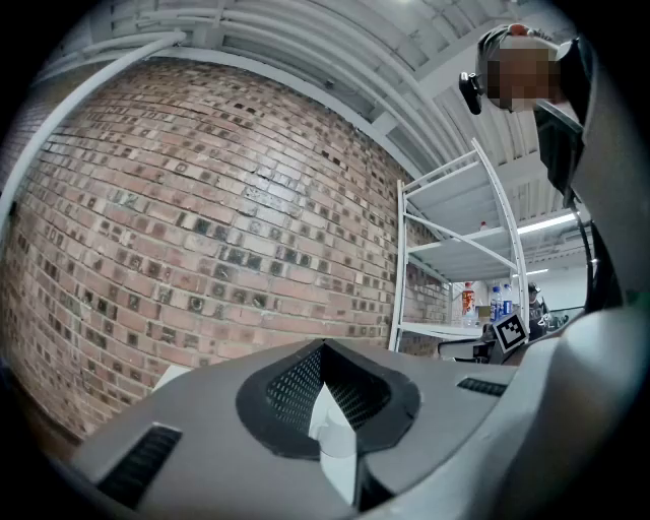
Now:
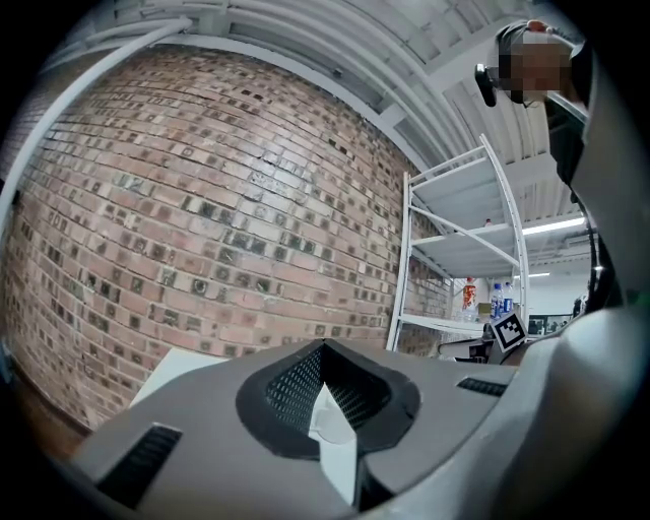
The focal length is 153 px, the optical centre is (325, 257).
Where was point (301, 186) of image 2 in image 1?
[295, 199]
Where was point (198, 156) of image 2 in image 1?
[192, 172]
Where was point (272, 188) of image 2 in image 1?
[266, 202]
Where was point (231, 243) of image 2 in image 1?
[226, 259]
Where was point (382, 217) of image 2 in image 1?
[377, 226]
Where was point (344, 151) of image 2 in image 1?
[338, 162]
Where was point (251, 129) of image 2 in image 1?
[244, 143]
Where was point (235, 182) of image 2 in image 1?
[229, 197]
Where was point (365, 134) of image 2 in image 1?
[357, 144]
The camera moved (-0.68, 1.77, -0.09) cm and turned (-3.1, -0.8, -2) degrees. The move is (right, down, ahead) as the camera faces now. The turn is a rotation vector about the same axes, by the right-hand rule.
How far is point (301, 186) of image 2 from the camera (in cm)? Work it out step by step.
Match in image 1: (295, 199)
Lens distortion: small
Without the rotation = (295, 199) rotated by (3.1, 0.8, 2) degrees = (299, 188)
Shift in x = 299 - 301 = -2 px, too small to triangulate
Estimated depth: about 60.8 cm
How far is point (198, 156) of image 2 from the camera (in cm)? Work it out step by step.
Match in image 1: (192, 172)
Lens distortion: too large to triangulate
Estimated depth: about 40.8 cm
